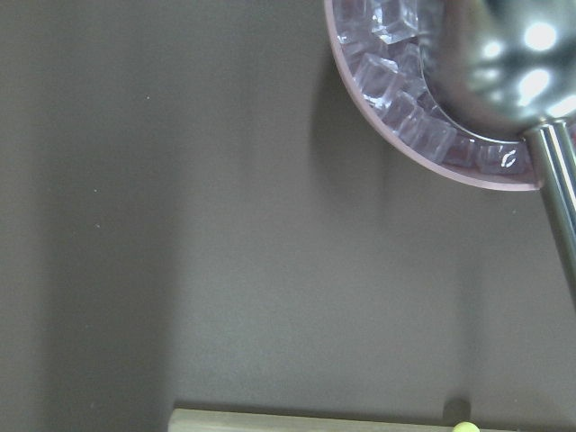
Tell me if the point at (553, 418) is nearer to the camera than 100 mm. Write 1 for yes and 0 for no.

0

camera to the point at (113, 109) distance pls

290 mm

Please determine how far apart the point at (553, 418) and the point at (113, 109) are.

411 mm

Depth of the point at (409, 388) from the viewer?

322 mm

